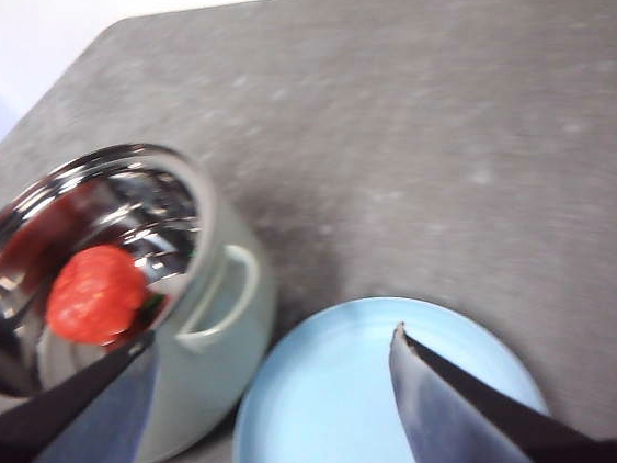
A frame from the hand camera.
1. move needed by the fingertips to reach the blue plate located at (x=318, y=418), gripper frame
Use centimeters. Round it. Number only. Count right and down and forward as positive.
(3, 17, 18)
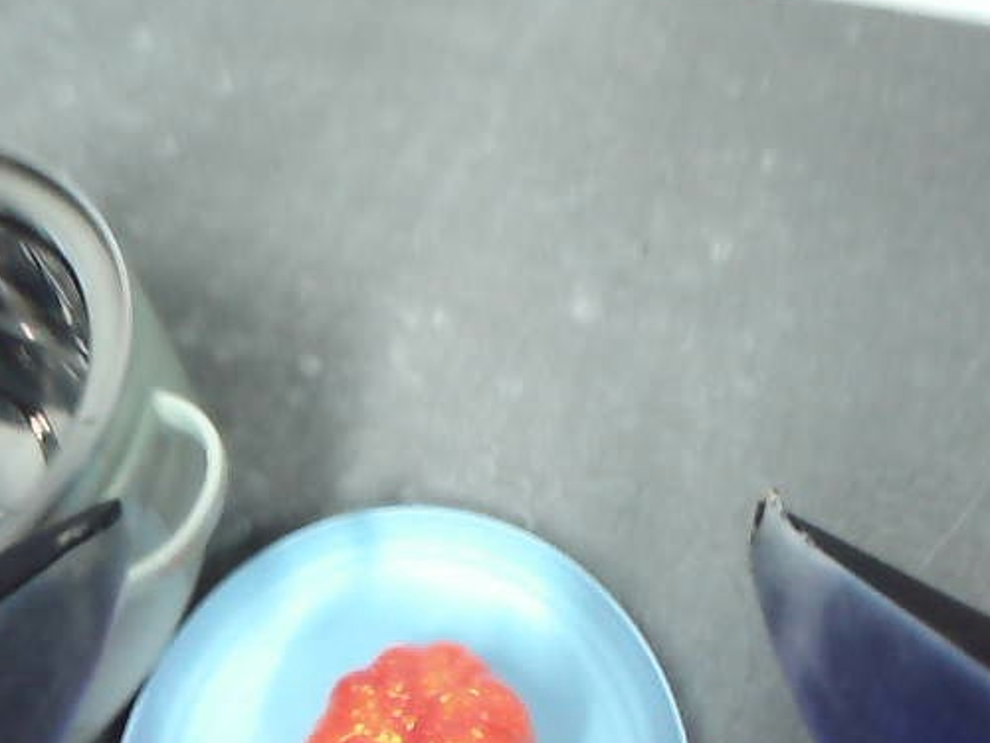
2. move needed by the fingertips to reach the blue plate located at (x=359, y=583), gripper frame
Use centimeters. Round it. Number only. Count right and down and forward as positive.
(-3, 15, 19)
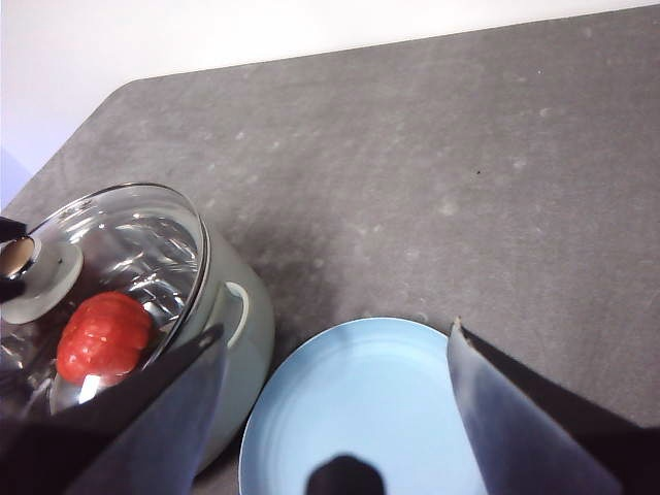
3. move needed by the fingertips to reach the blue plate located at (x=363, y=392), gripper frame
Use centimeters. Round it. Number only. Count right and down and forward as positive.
(2, 18, 20)
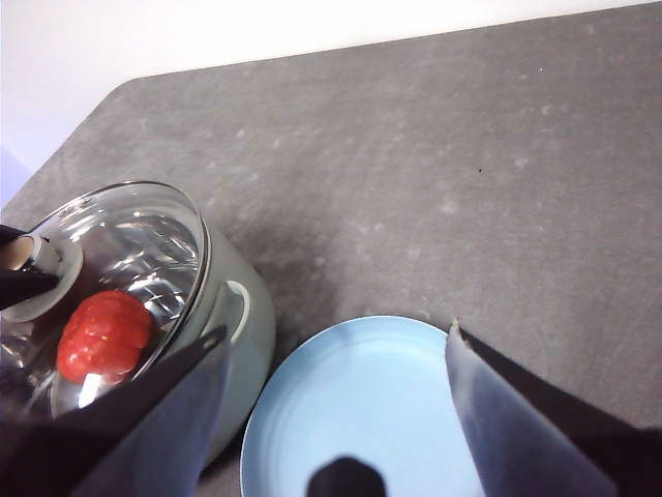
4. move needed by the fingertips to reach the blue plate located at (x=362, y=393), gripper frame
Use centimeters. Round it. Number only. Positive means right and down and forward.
(2, 18, 20)
